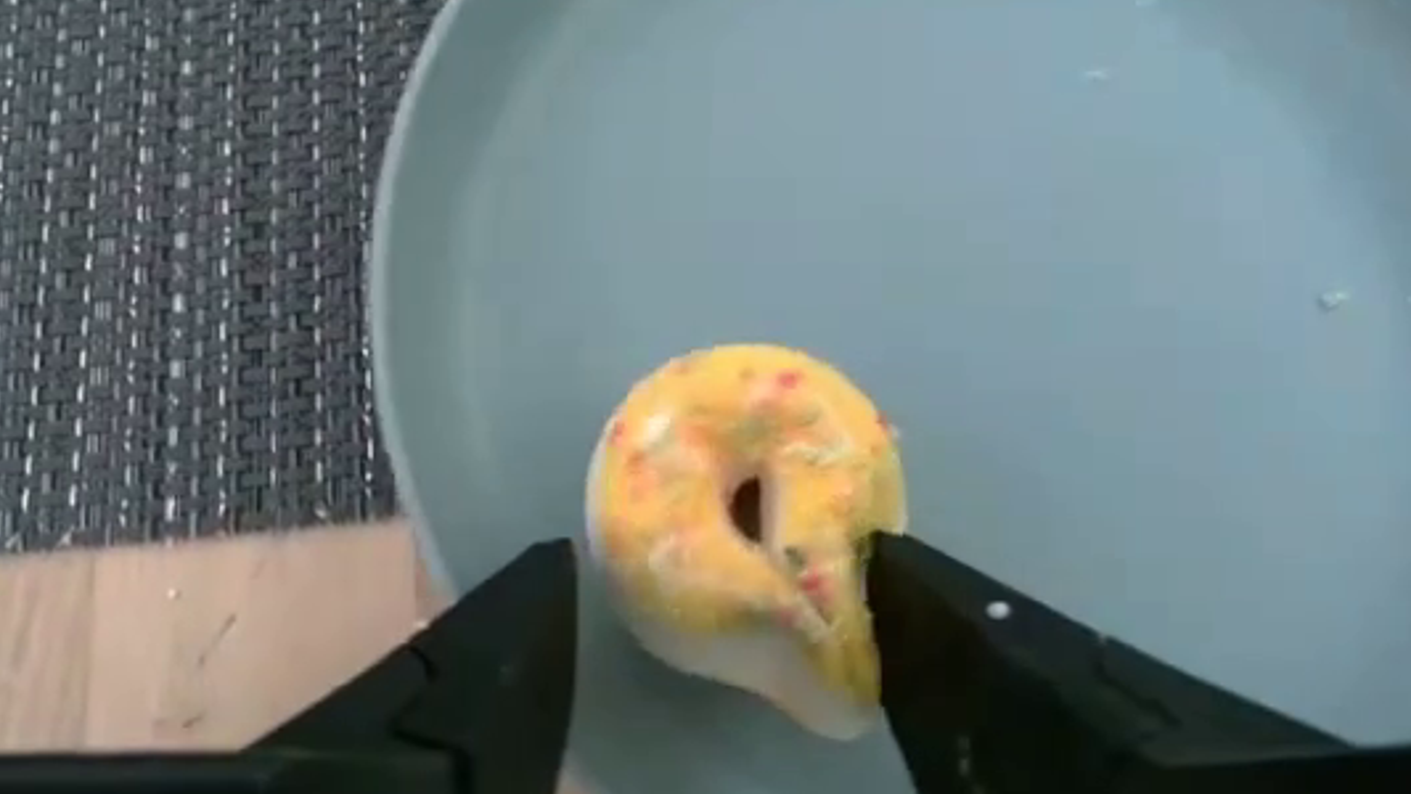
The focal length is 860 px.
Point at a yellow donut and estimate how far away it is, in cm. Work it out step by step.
Location: (742, 610)
Endpoints: (719, 679), (770, 344)
Apparent size = √((770 − 719)² + (679 − 344)²) = 339 px
Actual size ≈ 4.2 cm
Distance from the camera = focal length × actual size / apparent size = 860 × 4.2 / 339 = 10.7 cm
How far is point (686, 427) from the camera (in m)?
0.107
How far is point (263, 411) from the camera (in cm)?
13.2
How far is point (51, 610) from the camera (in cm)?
12.3
